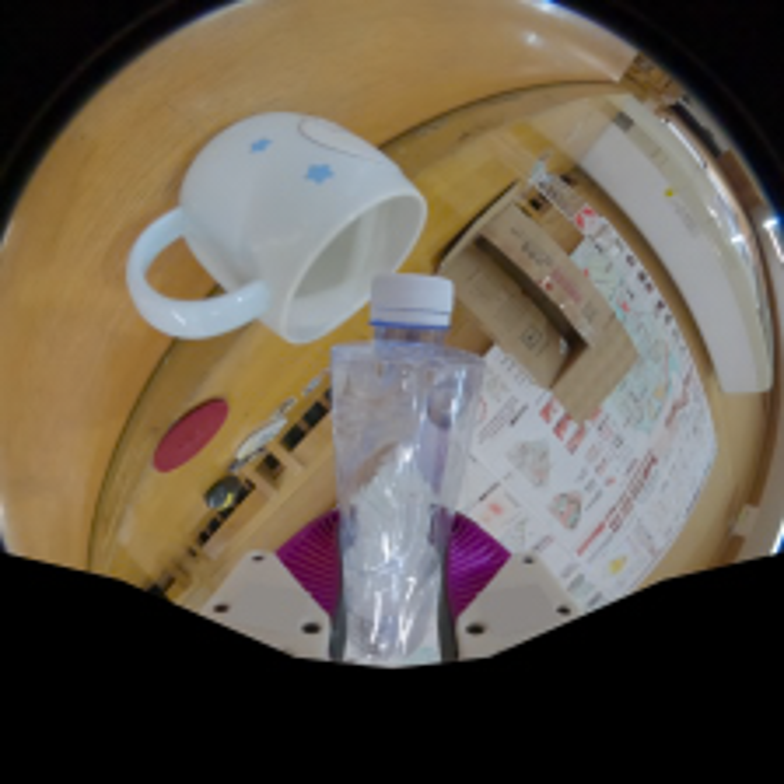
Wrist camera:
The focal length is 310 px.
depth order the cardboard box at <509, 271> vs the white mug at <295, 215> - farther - the cardboard box
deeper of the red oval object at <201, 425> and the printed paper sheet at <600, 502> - the printed paper sheet
